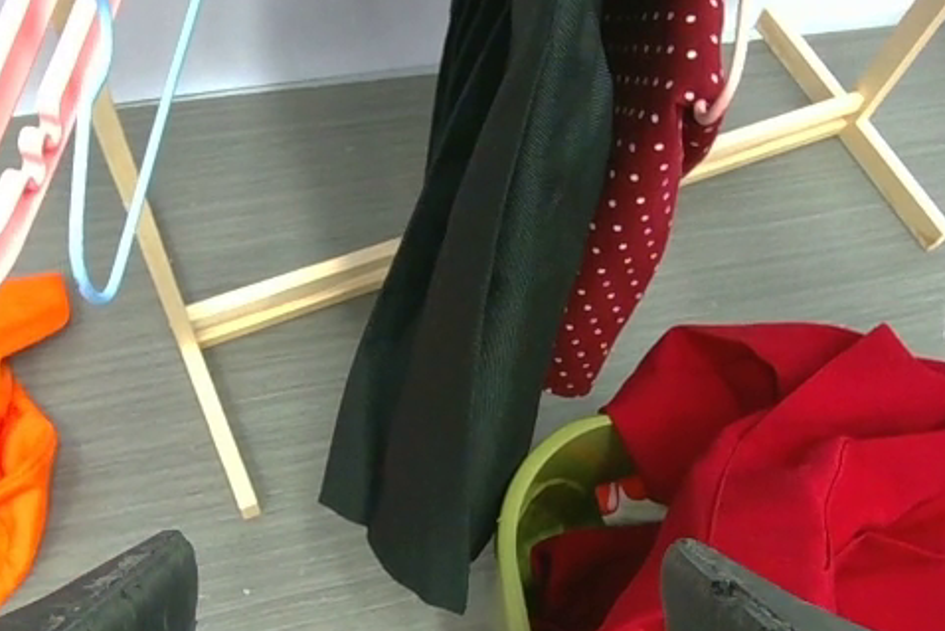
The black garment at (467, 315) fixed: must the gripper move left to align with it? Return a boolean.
false
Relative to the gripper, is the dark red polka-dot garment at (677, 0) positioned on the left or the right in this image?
right
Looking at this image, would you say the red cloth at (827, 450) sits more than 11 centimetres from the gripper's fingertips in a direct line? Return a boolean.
true
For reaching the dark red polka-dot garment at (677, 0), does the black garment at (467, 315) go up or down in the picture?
up
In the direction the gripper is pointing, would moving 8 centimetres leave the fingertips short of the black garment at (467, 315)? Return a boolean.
true
